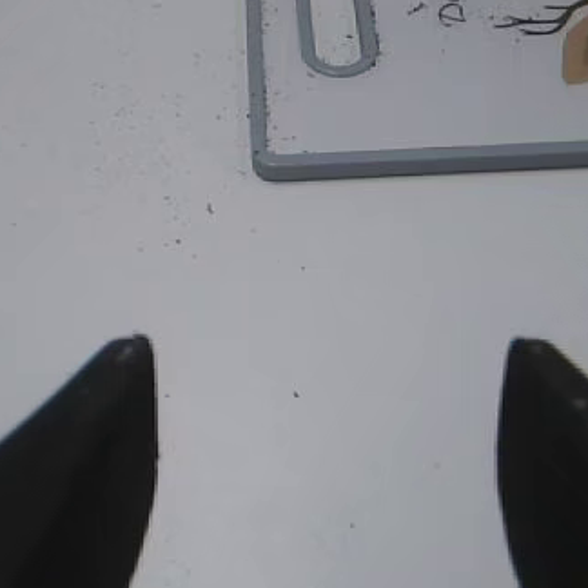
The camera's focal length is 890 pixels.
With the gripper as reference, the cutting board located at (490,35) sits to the right.
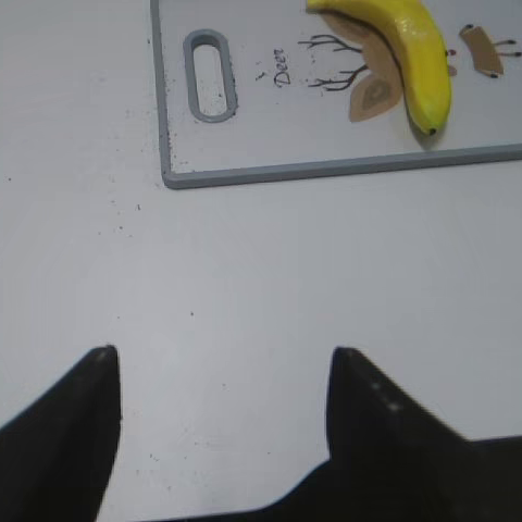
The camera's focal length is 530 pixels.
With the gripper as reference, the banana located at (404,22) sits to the right.
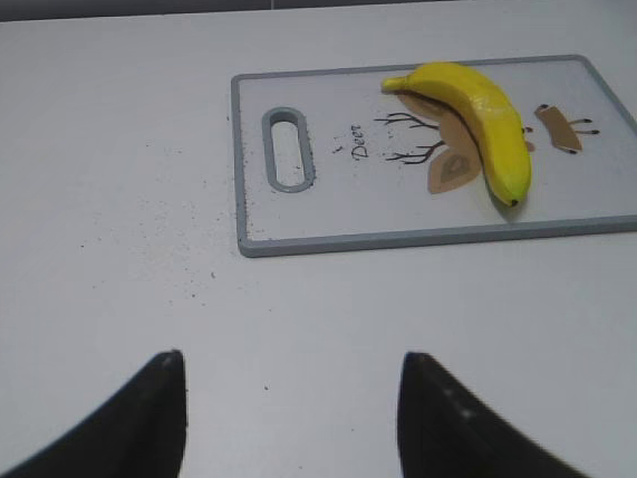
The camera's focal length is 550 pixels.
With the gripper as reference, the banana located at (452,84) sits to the right.
